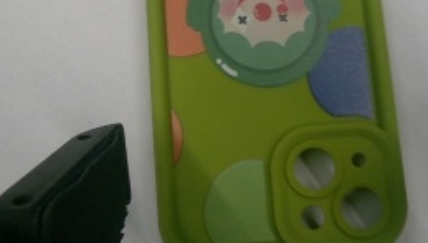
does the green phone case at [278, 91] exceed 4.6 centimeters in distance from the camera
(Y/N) Y
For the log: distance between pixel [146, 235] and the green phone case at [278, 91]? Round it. 6 centimeters
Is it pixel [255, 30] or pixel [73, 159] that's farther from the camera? pixel [255, 30]
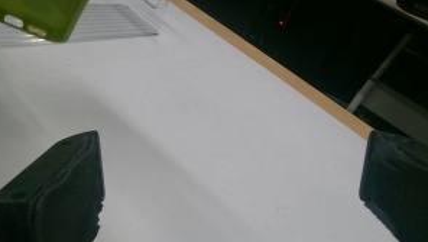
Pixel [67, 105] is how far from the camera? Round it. 28 centimeters
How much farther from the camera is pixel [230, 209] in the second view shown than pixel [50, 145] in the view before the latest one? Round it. 12 centimeters
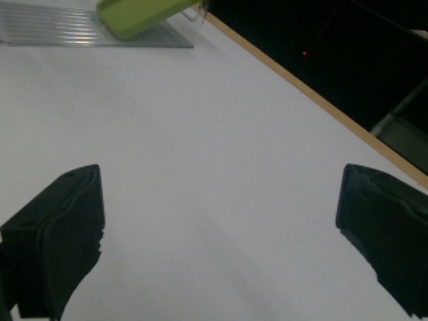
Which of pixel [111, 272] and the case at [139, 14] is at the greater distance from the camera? the case at [139, 14]
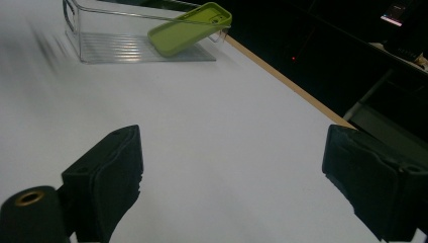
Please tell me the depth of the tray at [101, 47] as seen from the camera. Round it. 32 centimeters
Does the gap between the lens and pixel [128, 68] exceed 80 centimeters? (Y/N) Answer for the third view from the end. N
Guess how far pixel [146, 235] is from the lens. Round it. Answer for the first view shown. 12 centimeters
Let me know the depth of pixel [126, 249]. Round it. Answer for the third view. 17 centimeters
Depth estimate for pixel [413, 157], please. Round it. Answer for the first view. 12 centimeters
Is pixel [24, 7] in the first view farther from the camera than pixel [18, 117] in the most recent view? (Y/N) N
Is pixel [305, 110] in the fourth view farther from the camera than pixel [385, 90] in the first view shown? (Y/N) Y
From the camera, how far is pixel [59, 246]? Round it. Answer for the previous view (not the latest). 6 centimeters
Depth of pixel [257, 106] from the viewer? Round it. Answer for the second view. 39 centimeters
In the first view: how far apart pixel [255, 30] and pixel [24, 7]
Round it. 8 centimeters
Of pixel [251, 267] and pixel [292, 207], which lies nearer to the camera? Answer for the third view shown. pixel [251, 267]
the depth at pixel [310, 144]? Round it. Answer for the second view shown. 37 centimeters
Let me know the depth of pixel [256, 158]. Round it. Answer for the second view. 31 centimeters
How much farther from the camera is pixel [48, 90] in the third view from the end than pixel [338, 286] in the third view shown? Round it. 7 centimeters
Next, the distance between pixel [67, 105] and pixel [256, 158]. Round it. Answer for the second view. 19 centimeters
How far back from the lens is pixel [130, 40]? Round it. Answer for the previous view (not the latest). 36 centimeters
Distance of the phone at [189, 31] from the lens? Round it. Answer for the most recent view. 37 centimeters
